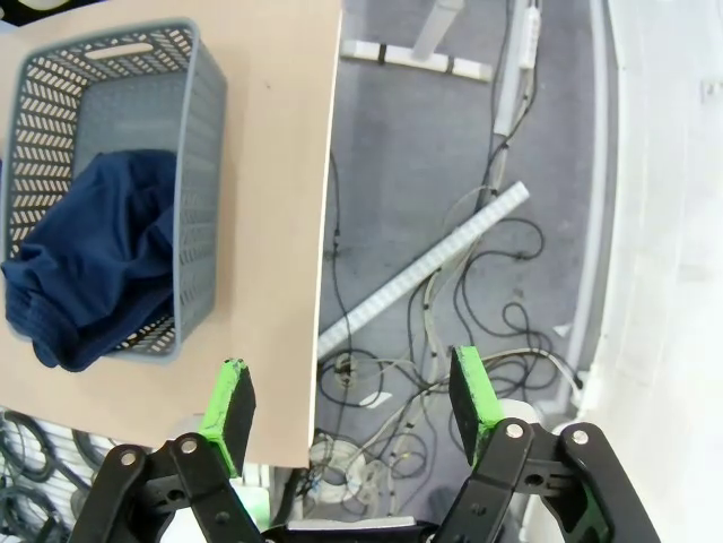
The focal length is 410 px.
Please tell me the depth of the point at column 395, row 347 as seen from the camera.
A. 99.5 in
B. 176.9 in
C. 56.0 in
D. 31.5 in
C. 56.0 in
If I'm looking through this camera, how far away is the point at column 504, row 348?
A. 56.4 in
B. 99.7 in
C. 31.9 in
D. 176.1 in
A. 56.4 in
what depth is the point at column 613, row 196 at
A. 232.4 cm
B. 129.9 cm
B. 129.9 cm
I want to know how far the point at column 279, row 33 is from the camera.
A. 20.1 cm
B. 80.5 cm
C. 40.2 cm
C. 40.2 cm
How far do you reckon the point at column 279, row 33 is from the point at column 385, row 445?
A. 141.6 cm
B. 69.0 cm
A. 141.6 cm
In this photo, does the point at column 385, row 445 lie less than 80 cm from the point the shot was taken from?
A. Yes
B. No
B. No
